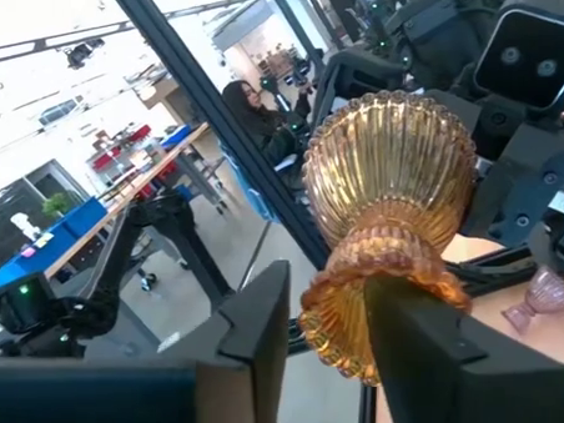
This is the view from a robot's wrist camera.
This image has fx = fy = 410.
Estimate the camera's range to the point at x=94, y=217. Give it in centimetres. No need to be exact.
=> around 347 centimetres
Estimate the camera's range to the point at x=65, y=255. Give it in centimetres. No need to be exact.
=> around 307 centimetres
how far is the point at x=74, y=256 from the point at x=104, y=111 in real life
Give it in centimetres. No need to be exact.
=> around 226 centimetres
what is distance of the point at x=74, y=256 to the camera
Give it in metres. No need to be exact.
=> around 3.25 metres
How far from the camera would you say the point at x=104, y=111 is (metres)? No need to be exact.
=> around 4.84 metres
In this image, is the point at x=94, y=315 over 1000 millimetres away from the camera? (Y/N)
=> N
